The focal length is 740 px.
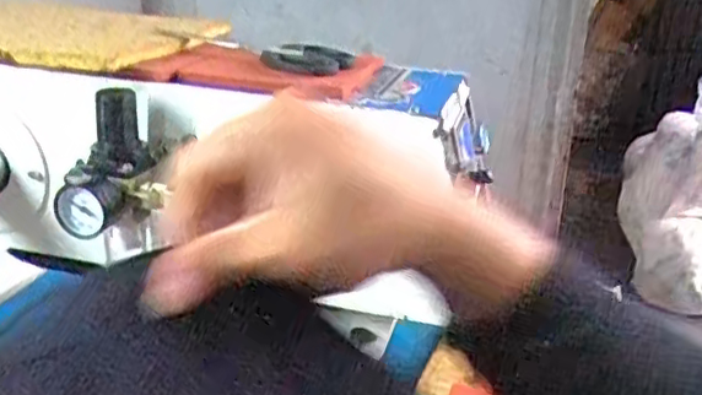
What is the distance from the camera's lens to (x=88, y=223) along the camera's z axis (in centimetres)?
53.1

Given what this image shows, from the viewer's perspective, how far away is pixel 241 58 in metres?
0.62

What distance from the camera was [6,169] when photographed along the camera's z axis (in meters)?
0.64

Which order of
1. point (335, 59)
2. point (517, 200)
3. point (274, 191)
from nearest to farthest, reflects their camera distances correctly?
1. point (274, 191)
2. point (335, 59)
3. point (517, 200)

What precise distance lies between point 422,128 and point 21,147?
33.9 cm

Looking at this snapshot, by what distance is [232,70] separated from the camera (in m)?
0.59

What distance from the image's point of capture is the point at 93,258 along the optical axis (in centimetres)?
64.5

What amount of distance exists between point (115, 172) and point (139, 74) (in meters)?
0.08

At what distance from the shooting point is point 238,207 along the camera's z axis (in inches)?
11.95

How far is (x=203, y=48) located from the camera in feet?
2.09

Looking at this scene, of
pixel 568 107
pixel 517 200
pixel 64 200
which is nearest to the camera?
pixel 64 200

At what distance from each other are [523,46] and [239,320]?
136.9cm

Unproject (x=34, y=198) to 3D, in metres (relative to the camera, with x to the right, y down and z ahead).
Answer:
(-0.270, 0.001, 0.634)

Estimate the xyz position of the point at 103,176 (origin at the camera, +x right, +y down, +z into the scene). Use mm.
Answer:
(-183, -16, 550)

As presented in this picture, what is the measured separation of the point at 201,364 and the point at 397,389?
84 mm

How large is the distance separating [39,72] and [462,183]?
0.35 meters

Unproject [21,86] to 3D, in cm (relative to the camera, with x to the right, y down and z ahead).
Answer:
(-26.8, -9.0, 60.3)

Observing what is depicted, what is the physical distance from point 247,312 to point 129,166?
27.2 cm

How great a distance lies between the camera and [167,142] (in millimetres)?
581

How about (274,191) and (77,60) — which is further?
(77,60)

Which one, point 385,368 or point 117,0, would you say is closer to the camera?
point 385,368

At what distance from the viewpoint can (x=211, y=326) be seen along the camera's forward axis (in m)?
0.31

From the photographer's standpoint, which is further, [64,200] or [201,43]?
[201,43]
